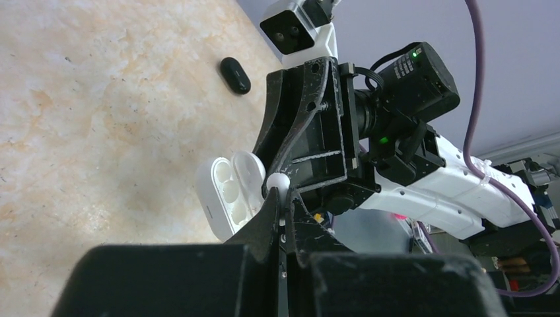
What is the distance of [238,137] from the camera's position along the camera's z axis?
18.17 inches

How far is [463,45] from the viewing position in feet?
1.810

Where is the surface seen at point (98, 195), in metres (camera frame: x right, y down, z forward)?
(-0.189, 0.037, 0.288)

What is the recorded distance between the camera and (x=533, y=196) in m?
0.417

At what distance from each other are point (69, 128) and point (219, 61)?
26.4 cm

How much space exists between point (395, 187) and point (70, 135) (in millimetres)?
394

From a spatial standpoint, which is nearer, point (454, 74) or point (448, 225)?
point (448, 225)

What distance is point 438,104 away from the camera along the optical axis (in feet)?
0.903

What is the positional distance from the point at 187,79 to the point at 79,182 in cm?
20.9

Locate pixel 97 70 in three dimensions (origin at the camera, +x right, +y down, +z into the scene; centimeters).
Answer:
(-21.7, -10.1, 32.7)

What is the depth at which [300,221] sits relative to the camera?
0.322ft

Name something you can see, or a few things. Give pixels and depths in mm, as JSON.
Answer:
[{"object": "black oval case", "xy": [235, 74], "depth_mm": 475}, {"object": "white earbud", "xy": [279, 181], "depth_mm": 151}]

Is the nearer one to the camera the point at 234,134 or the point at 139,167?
the point at 139,167

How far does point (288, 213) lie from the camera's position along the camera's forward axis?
0.354ft

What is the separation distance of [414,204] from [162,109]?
0.372 meters

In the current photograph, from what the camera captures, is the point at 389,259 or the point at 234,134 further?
the point at 234,134

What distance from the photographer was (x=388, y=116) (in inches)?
11.65

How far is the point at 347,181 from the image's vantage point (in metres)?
0.394
